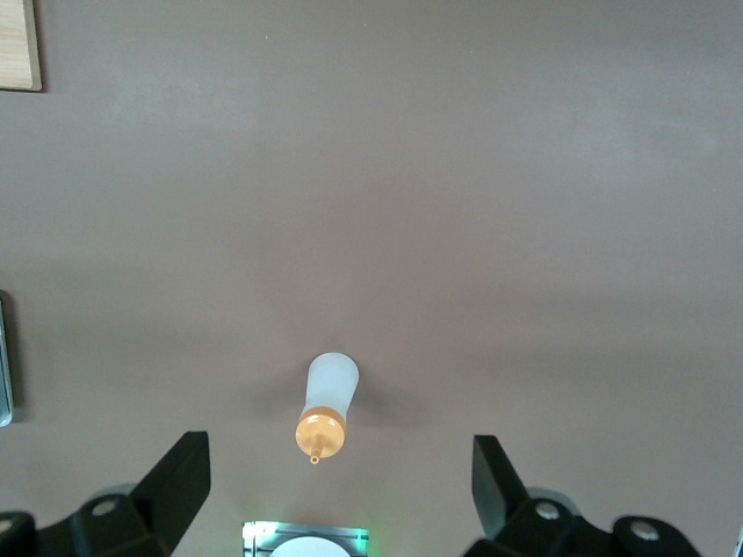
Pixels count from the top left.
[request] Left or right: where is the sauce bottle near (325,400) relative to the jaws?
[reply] left
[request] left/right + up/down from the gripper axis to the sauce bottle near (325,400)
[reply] left: 4.2 cm and down: 11.9 cm
